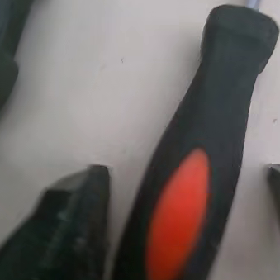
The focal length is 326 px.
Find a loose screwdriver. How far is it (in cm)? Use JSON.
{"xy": [191, 203], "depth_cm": 7.7}
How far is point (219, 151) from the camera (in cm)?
8.2
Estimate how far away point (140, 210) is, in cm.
8.1
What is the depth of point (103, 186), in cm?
9.2
